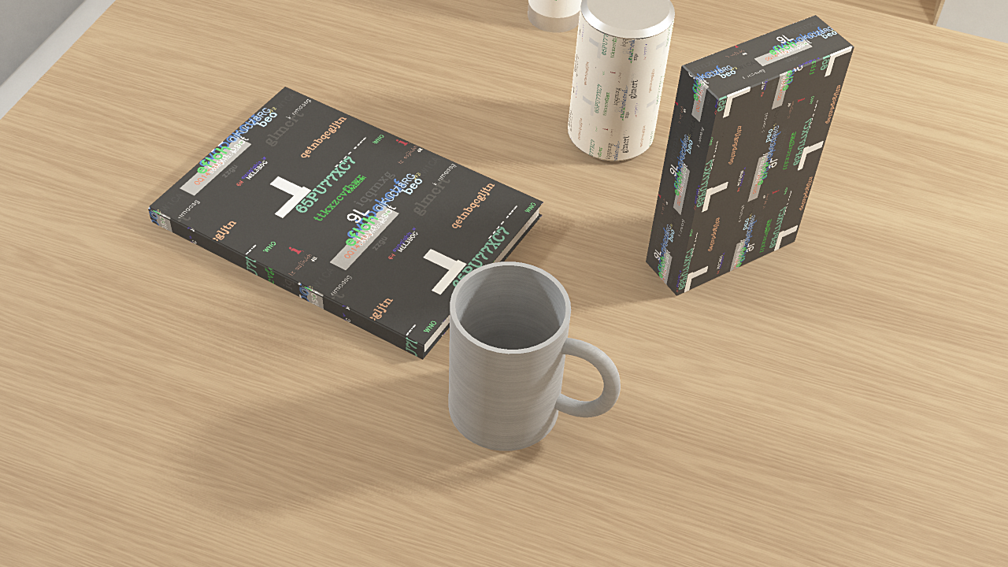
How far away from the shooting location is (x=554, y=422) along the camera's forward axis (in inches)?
31.50

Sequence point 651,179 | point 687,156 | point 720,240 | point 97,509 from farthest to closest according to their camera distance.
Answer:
point 651,179 > point 720,240 > point 687,156 > point 97,509

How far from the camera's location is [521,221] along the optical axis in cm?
90.1

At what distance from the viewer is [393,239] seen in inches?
34.82

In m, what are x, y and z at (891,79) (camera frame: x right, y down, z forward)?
(0.315, -0.166, 1.046)

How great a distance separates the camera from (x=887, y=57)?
1.06 metres

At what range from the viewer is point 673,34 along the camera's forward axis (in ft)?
3.52

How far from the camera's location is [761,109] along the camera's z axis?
0.78 m

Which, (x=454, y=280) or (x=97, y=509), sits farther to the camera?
(x=454, y=280)

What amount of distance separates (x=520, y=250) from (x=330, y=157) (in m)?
0.16

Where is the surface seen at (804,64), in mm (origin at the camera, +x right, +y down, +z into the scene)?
(181, -132, 773)

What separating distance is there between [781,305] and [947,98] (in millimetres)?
279

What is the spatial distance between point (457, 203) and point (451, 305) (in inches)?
7.24

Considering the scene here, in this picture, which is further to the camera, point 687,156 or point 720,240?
point 720,240

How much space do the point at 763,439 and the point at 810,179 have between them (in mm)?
186

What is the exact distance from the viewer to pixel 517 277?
30.29 inches

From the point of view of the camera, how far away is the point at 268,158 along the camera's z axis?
93.3 cm
